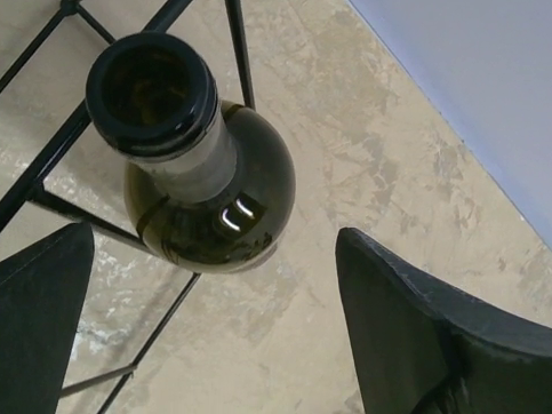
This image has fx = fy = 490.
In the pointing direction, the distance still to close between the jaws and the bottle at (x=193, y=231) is 1.6 cm.
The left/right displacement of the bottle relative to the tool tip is 0.9 cm left.
